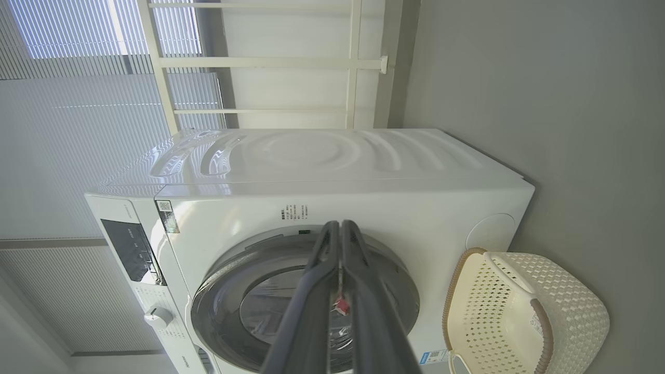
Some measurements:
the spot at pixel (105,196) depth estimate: 39.2 cm
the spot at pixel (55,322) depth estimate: 166.0 cm
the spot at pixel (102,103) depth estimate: 106.4 cm
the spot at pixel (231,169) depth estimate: 47.6 cm
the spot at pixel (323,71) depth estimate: 107.2 cm
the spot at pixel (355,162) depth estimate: 52.1 cm
